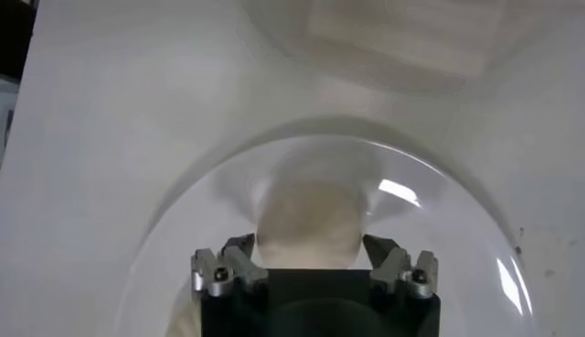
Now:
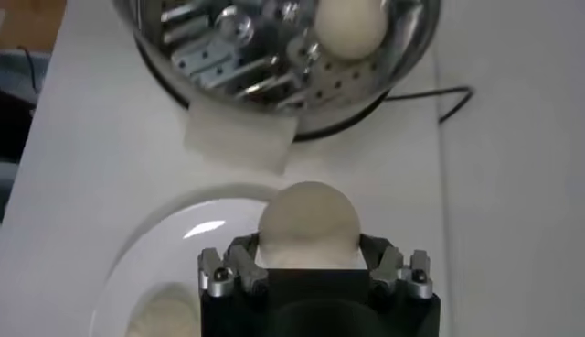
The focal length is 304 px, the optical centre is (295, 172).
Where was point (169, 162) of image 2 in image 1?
[231, 74]
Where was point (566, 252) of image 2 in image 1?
out of view
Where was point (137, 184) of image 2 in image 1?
[184, 107]
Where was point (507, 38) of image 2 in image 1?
out of view
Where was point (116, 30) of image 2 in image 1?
out of view
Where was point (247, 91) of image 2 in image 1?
out of view
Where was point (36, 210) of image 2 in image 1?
[47, 138]
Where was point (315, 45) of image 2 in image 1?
out of view
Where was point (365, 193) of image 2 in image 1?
[550, 138]
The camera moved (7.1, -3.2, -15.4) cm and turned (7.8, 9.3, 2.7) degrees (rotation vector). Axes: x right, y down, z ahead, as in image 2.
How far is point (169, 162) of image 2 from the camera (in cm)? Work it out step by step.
Same point in image 1: (231, 74)
Lens distortion: small
Corrected for the turn = (231, 74) rotated by (-7.8, -9.3, -2.7) degrees = (177, 119)
Disparity in y = 119 − 162 = -43 px
Pixels from centre = 119 − 172 = -53 px
Depth = (focal length × move down − pixels from centre × move ahead) / disparity = (304 × (-3.2) − (-53) × (-15.4)) / (-43) = (-972.8 − 816.2) / (-43) = -1789 / (-43) = 41.6 cm
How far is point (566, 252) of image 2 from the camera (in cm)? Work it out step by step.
Same point in image 1: out of view, so can't triangulate
Estimated depth ≈ 33.1 cm
